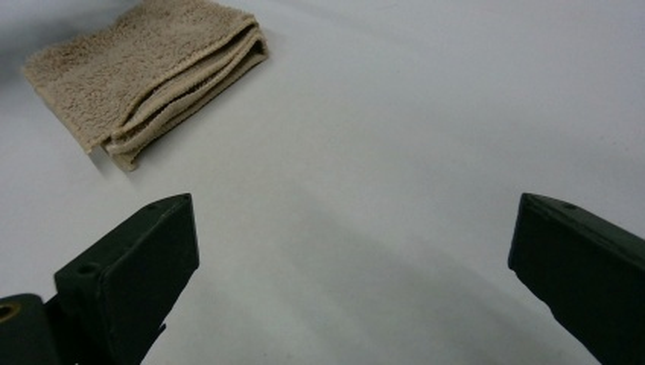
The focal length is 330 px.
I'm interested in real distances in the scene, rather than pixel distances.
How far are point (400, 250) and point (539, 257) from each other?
0.193 ft

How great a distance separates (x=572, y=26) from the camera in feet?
0.62

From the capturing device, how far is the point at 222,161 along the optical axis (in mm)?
178

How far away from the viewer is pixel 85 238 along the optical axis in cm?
16.5

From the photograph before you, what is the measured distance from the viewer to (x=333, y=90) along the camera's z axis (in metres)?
0.19

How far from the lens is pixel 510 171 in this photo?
14.6cm

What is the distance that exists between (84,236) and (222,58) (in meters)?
0.12

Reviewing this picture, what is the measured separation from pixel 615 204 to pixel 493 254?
5.3 cm

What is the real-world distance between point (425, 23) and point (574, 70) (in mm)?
89

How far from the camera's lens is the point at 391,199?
0.15 m

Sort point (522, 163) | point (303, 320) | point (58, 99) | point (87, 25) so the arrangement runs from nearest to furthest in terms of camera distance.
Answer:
point (303, 320) → point (522, 163) → point (58, 99) → point (87, 25)

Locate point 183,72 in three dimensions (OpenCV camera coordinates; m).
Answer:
(-0.082, -0.066, 0.195)

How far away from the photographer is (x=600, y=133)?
0.15 m

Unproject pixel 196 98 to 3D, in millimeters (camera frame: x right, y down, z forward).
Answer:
(-74, -51, 195)

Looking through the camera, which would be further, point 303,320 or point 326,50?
point 326,50

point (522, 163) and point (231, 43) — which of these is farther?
point (231, 43)

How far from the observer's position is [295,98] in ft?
0.64
